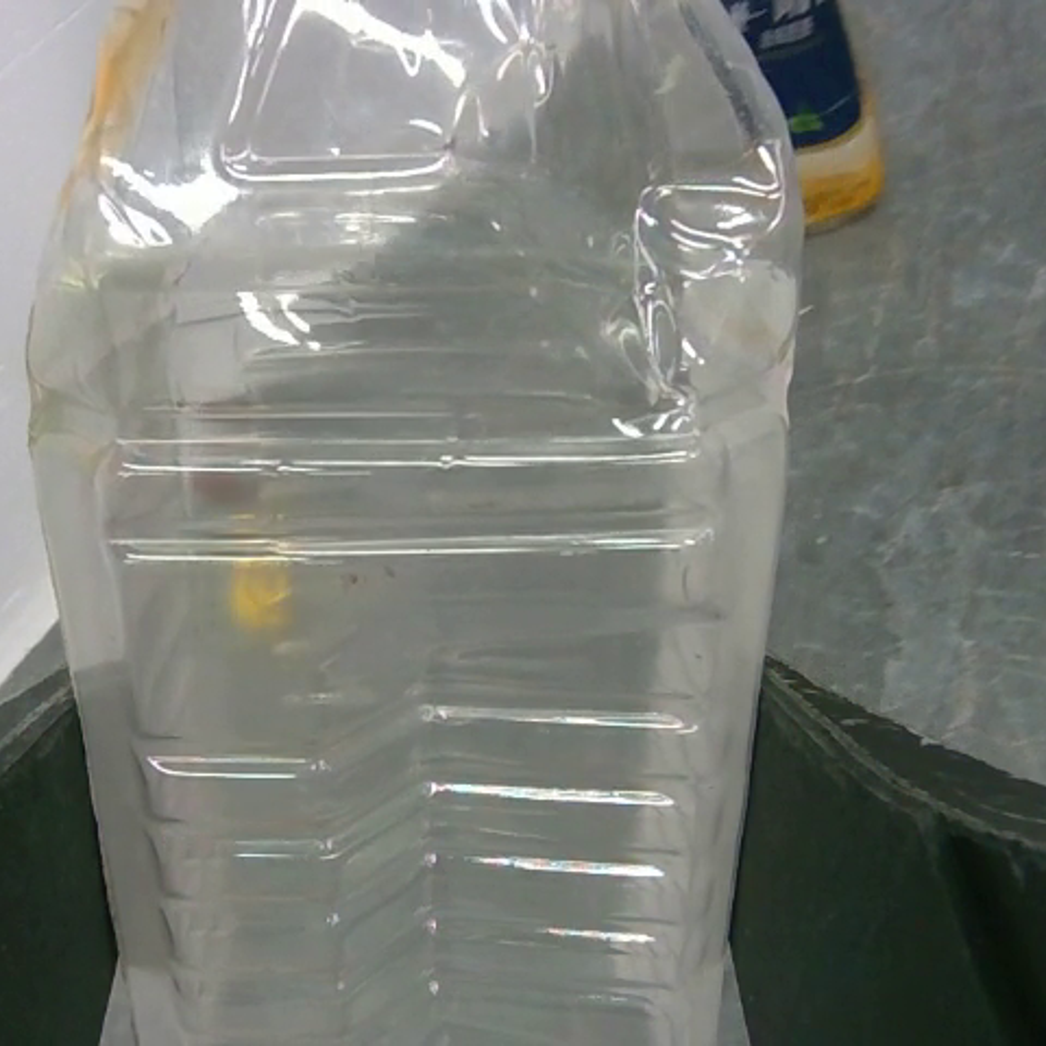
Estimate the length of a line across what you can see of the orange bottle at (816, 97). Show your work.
Actual size ≈ 3.6 cm
Edges: (785, 110), (864, 80)
Apparent size = √((864 − 785)² + (110 − 80)²) = 85 px
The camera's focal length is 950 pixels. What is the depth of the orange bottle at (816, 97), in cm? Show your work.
Distance from the camera = focal length × actual size / apparent size = 950 × 3.6 / 85 = 40.2 cm
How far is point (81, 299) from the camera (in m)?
0.085
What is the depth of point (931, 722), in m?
0.307
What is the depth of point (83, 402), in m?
0.087
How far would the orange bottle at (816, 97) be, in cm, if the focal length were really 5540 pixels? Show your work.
Distance from the camera = focal length × actual size / apparent size = 5540 × 3.6 / 85 = 234.6 cm
